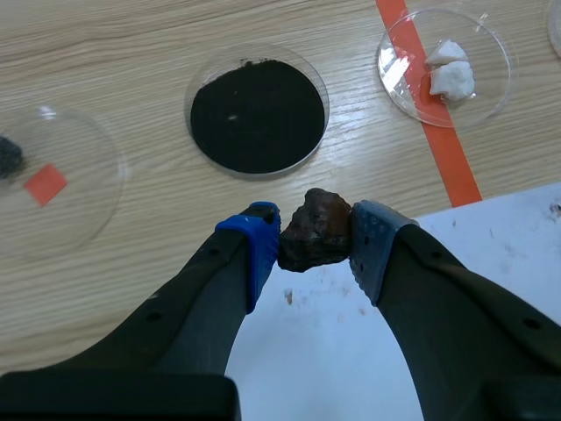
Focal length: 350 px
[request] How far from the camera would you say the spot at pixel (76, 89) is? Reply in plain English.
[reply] The distance between the lens and the spot at pixel (76, 89) is 22.4 cm.
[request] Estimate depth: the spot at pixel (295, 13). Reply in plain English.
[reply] The z-distance from the camera to the spot at pixel (295, 13) is 24.1 cm.
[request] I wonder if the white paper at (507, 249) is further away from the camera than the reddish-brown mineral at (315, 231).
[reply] yes
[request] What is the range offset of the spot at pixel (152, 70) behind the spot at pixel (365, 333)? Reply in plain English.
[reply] How much farther the spot at pixel (152, 70) is than the spot at pixel (365, 333) from the camera: 3.4 cm.
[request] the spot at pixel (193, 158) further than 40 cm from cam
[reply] no
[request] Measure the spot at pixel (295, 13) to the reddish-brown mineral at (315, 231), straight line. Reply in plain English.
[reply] The spot at pixel (295, 13) and the reddish-brown mineral at (315, 231) sit about 18.3 cm from each other.
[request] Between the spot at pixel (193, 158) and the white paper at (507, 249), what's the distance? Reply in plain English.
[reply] Between the spot at pixel (193, 158) and the white paper at (507, 249), the distance is 20.1 cm.
